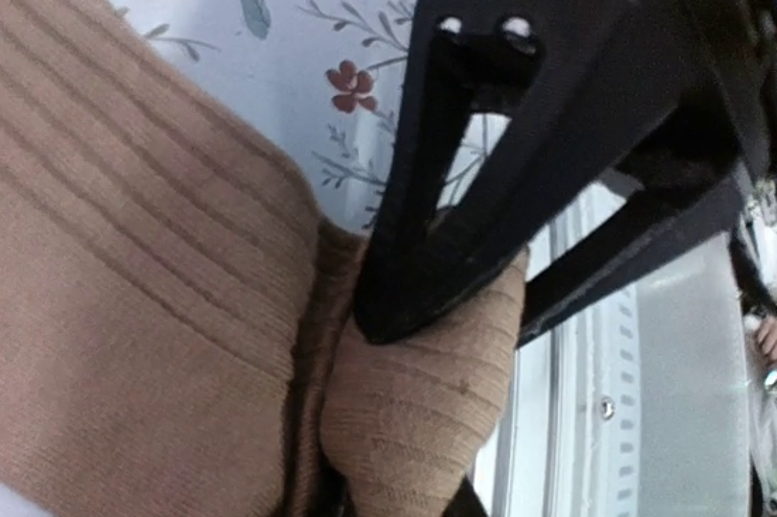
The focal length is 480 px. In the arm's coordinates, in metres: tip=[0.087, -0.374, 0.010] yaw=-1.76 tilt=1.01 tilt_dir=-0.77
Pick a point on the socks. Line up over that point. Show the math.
Socks: at (101, 271)
Spot straight below the gripper: (390, 479)
Error right in the picture: about -0.061 m
Error up in the picture: about 0.035 m
Picture right, in the arm's axes = (cos(yaw), sin(yaw)) = (cos(-1.76), sin(-1.76)) = (-0.188, -0.982)
Picture up, in the arm's axes = (-sin(yaw), cos(yaw)) = (0.982, -0.188)
Move = error right * picture right + error up * picture up = -0.061 * (-0.188, -0.982) + 0.035 * (0.982, -0.188) = (0.046, 0.053) m
New position = tip + move = (0.087, -0.374) + (0.046, 0.053) = (0.133, -0.321) m
Distance to move = sqrt(0.046^2 + 0.053^2) = 0.070 m
Lined up already (within 0.02 m)? 0.070 >= 0.02, so no
